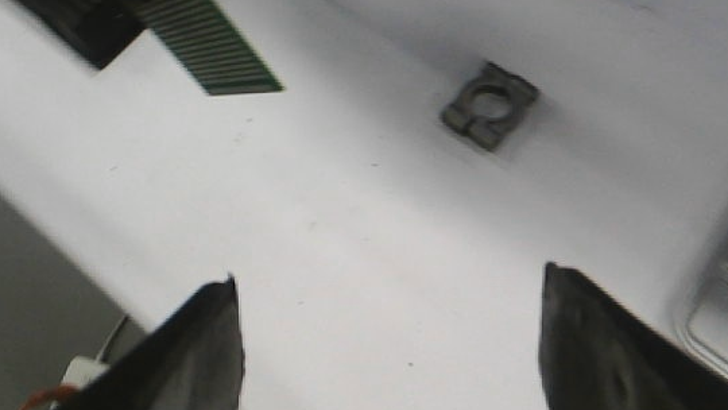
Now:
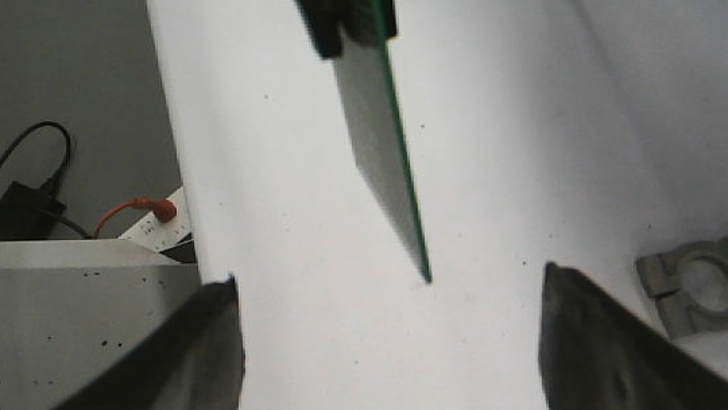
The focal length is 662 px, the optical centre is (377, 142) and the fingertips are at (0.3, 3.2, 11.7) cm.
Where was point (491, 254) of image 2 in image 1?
[348, 172]
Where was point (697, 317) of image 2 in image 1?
[495, 126]
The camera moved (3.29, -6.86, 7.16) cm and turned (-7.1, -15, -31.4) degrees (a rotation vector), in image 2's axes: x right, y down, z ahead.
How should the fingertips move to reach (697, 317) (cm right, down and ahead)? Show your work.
Same point in image 1: (495, 126)
Lens distortion: small
Without the rotation = (495, 126) rotated by (7.1, 15, 31.4) degrees = (692, 162)
Parallax in y = 162 − 317 = -155 px
Pixels from centre = 162 − 142 = 20 px
Depth = (focal length × move down − pixels from centre × move ahead) / parallax = (662 × (-6.86) − 20 × 7.16) / (-155) = (-4541.32 − 143.2) / (-155) = -4684.52 / (-155) = 30.2 cm
Right of the camera ≈ 14.4 cm
Down from the camera ≈ 7.9 cm
From the fingertips = (right, down, depth) − fingertips = (14.4, 7.9, 30.2) − (0.3, 3.2, 11.7) = (14.1, 4.7, 18.5) cm
Between the fingers? no
